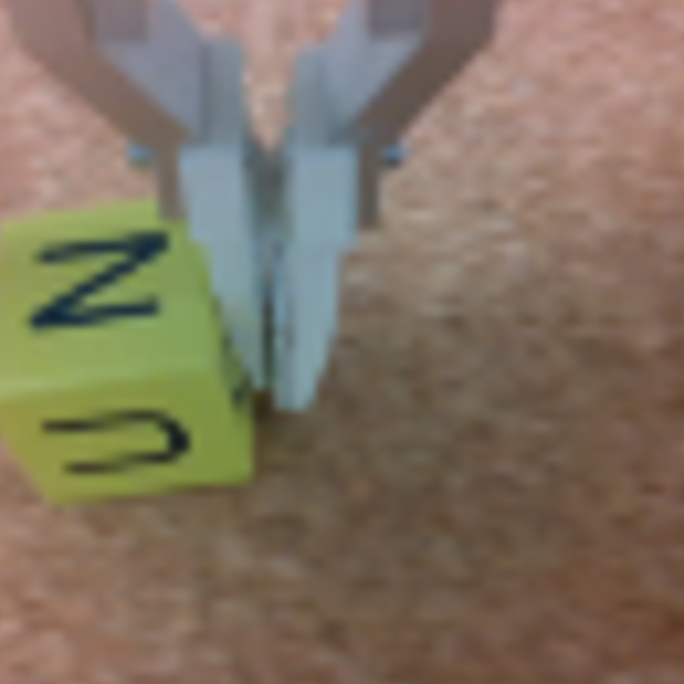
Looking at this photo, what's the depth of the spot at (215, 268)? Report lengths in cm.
21.8
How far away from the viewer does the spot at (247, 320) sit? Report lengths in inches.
9.1
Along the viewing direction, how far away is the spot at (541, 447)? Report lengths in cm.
17.4
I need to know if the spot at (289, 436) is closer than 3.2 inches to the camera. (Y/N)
N
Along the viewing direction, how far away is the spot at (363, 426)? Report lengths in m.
0.179
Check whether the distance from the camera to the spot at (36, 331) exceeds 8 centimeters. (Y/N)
Y
